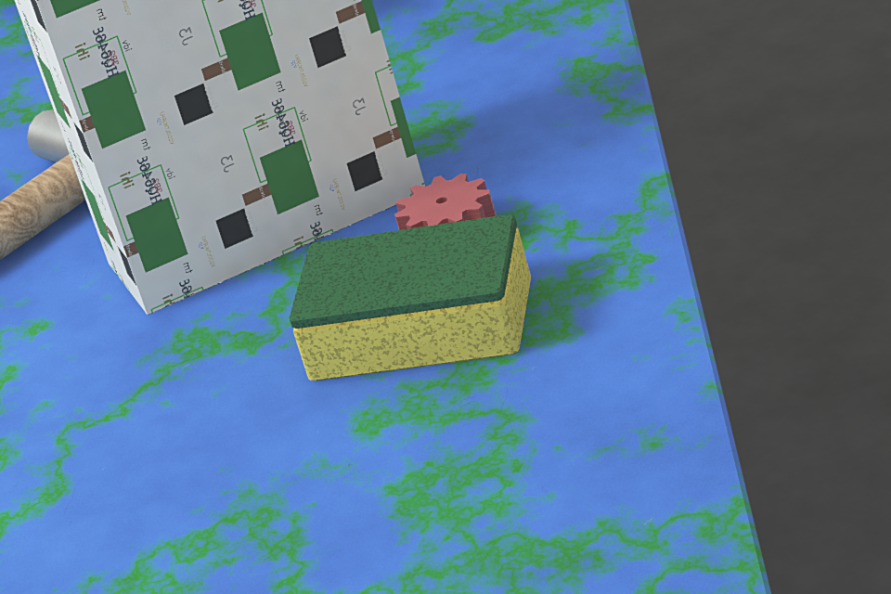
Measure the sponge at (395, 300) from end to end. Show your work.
Physical size ~ 11.4 cm
Edge pixels: (290, 316), (529, 281)
Size in the image = sqrt((529 - 290)**2 + (316 - 281)**2) = 242 px
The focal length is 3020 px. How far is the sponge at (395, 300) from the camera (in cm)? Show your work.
Depth = focal length * physical size / size in the image = 3020 * 11.4 / 242 = 142.3 cm
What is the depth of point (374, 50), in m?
1.47
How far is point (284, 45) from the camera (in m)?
1.45
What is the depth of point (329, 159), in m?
1.49
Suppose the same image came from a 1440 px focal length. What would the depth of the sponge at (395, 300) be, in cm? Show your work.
Depth = focal length * physical size / size in the image = 1440 * 11.4 / 242 = 67.8 cm
